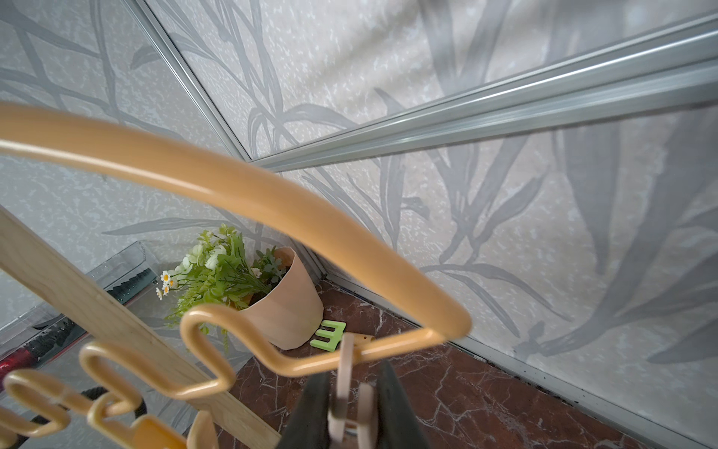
Query: Of the small green fork at x=331, y=335 and the peg at x=343, y=369, which has the smaller depth?
A. the small green fork B. the peg
Result: B
Query: Which is nearer in depth, the spot at x=422, y=320 or the flower pot at x=288, y=311?
A. the flower pot at x=288, y=311 B. the spot at x=422, y=320
Result: B
Query: depth of the spot at x=445, y=363
A. 44.5 cm B. 29.5 cm
Result: A
